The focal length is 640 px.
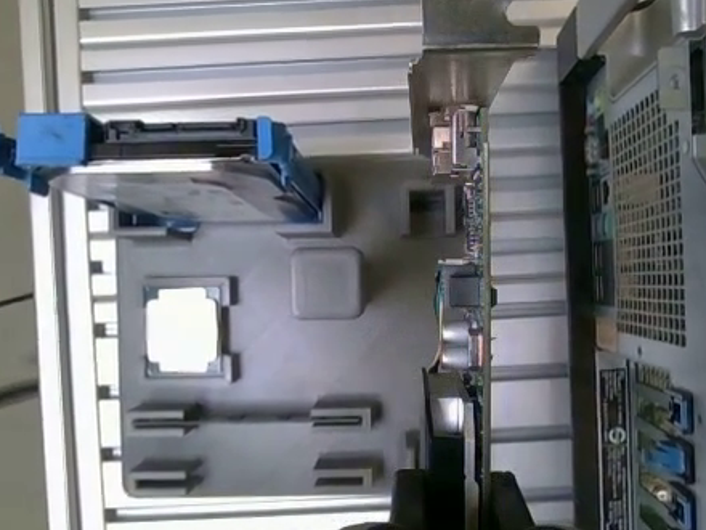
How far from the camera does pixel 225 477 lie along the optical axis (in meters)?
0.396

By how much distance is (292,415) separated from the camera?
0.393m

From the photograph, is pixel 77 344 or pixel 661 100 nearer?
pixel 661 100

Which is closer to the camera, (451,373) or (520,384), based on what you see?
(451,373)

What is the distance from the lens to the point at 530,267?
0.389 metres

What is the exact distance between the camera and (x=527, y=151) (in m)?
0.391

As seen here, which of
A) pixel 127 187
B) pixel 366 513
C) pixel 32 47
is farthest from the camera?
pixel 32 47

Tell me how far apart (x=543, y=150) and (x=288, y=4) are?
184 mm

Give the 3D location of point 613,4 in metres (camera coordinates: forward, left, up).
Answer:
(0.280, -0.117, 0.117)

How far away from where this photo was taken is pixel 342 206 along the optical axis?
0.393 m

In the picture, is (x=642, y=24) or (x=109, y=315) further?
(x=109, y=315)

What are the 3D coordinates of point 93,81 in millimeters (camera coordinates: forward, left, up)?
(419, 162, 115)

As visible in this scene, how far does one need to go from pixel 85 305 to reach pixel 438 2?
1.111ft

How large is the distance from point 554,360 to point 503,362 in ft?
0.106

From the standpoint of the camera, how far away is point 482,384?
15.7 centimetres

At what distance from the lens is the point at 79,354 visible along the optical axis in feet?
1.355

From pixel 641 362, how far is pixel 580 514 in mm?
130

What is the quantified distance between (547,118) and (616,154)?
0.263 feet

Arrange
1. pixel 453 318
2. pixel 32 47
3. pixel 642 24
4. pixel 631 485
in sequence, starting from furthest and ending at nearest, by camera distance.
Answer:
pixel 32 47
pixel 631 485
pixel 642 24
pixel 453 318

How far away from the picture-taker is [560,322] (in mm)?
386

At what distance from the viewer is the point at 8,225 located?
1.300m

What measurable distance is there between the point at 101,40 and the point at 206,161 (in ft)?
0.722

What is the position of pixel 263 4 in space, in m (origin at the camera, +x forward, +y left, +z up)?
(0.410, 0.055, 0.163)
